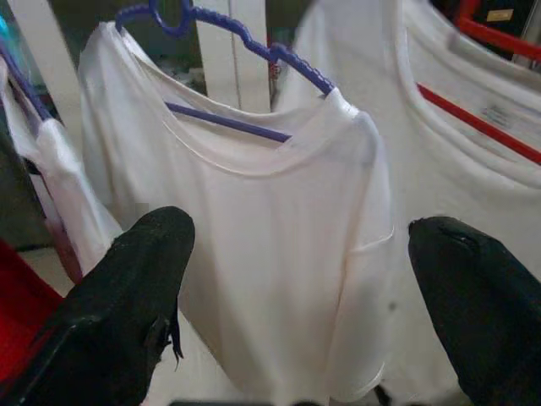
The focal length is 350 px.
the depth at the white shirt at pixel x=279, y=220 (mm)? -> 304 mm
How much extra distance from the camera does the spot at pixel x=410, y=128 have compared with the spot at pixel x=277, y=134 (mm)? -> 76 mm
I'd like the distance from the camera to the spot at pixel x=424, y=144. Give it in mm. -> 337 mm
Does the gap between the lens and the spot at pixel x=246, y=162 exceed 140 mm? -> yes
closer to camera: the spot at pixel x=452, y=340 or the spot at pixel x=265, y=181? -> the spot at pixel x=452, y=340
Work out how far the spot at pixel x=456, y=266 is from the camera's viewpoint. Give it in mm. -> 79 mm
